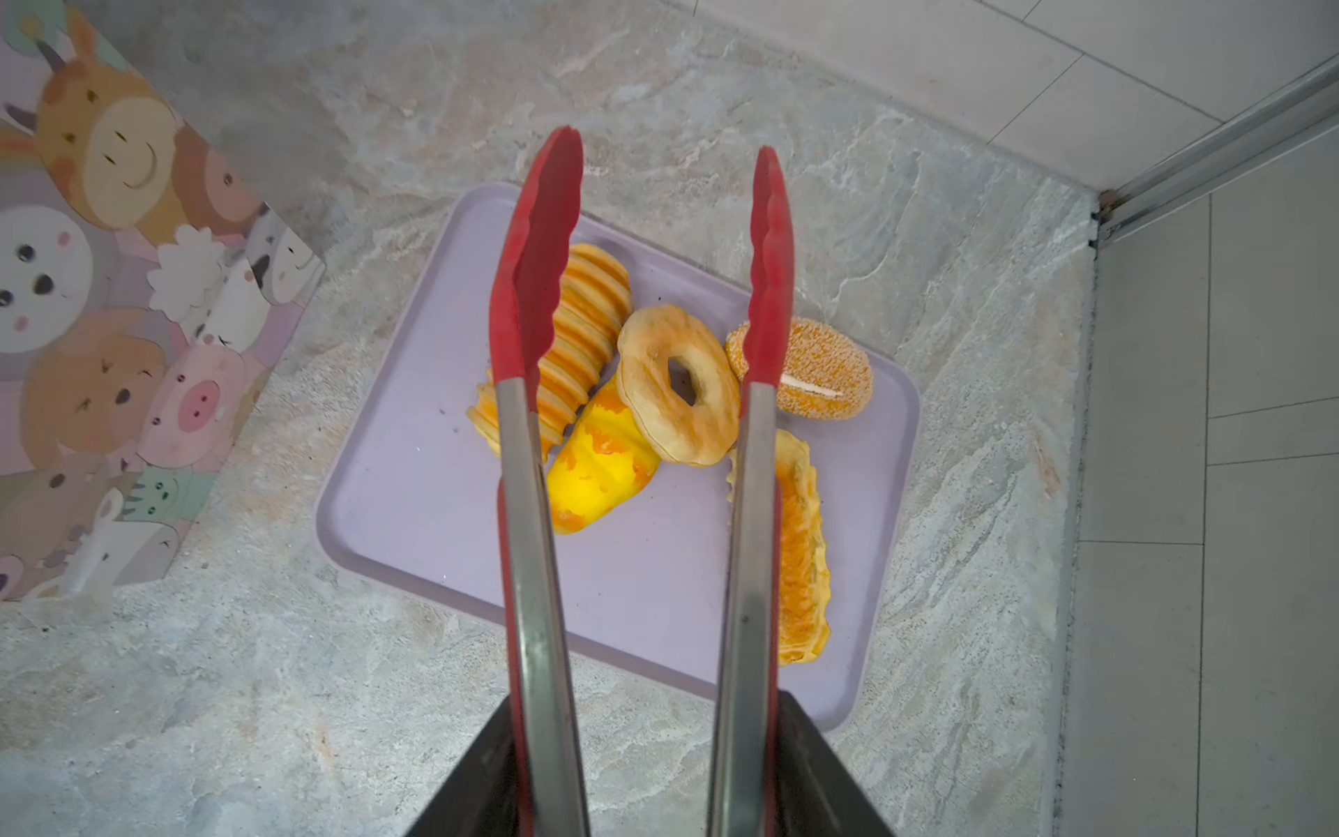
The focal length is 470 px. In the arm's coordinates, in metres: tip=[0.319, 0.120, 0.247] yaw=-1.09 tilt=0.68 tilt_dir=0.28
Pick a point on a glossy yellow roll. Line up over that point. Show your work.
Glossy yellow roll: pixel (602, 471)
Spot straight below the gripper: (585, 604)
Offset right in the picture ≈ 0.008 m
Offset up in the picture ≈ 0.077 m
Picture right, in the arm's axes = (cos(yaw), sin(yaw)) = (cos(-1.09), sin(-1.09)) = (0.462, -0.887)
Picture up, in the arm's axes = (-sin(yaw), cos(yaw)) = (0.887, 0.462)
Move = offset right * picture right + offset up * picture up = 0.008 * (0.462, -0.887) + 0.077 * (0.887, 0.462) = (0.072, 0.028) m
Target = tip + move = (0.319, 0.120) + (0.072, 0.028) = (0.391, 0.148) m
Length of the move = sqrt(0.072^2 + 0.028^2) = 0.077 m
Already lined up (within 0.02 m)? 0.077 >= 0.02, so no
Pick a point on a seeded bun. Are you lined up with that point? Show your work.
Seeded bun: pixel (818, 370)
Spot straight below the gripper: (585, 604)
Offset right in the picture ≈ 0.150 m
Offset up in the picture ≈ 0.141 m
Picture right, in the arm's axes = (cos(yaw), sin(yaw)) = (cos(-1.09), sin(-1.09)) = (0.462, -0.887)
Picture up, in the arm's axes = (-sin(yaw), cos(yaw)) = (0.887, 0.462)
Move = offset right * picture right + offset up * picture up = 0.150 * (0.462, -0.887) + 0.141 * (0.887, 0.462) = (0.194, -0.068) m
Target = tip + move = (0.319, 0.120) + (0.194, -0.068) = (0.513, 0.052) m
Length of the move = sqrt(0.194^2 + (-0.068)^2) = 0.206 m
Lined up (within 0.02 m)? 0.206 >= 0.02, so no
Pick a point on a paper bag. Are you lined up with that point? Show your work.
Paper bag: pixel (109, 326)
Spot straight below the gripper: (585, 604)
Offset right in the picture ≈ -0.209 m
Offset up in the picture ≈ 0.123 m
Picture right, in the arm's axes = (cos(yaw), sin(yaw)) = (cos(-1.09), sin(-1.09)) = (0.462, -0.887)
Picture up, in the arm's axes = (-sin(yaw), cos(yaw)) = (0.887, 0.462)
Move = offset right * picture right + offset up * picture up = -0.209 * (0.462, -0.887) + 0.123 * (0.887, 0.462) = (0.013, 0.242) m
Target = tip + move = (0.319, 0.120) + (0.013, 0.242) = (0.332, 0.362) m
Length of the move = sqrt(0.013^2 + 0.242^2) = 0.242 m
Lined up (within 0.02 m)? 0.242 >= 0.02, so no
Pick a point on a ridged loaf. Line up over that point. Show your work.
Ridged loaf: pixel (590, 304)
Spot straight below the gripper: (585, 604)
Offset right in the picture ≈ -0.002 m
Offset up in the picture ≈ 0.179 m
Picture right, in the arm's axes = (cos(yaw), sin(yaw)) = (cos(-1.09), sin(-1.09)) = (0.462, -0.887)
Picture up, in the arm's axes = (-sin(yaw), cos(yaw)) = (0.887, 0.462)
Move = offset right * picture right + offset up * picture up = -0.002 * (0.462, -0.887) + 0.179 * (0.887, 0.462) = (0.158, 0.084) m
Target = tip + move = (0.319, 0.120) + (0.158, 0.084) = (0.477, 0.204) m
Length of the move = sqrt(0.158^2 + 0.084^2) = 0.179 m
Already lined up (within 0.02 m)? 0.179 >= 0.02, so no
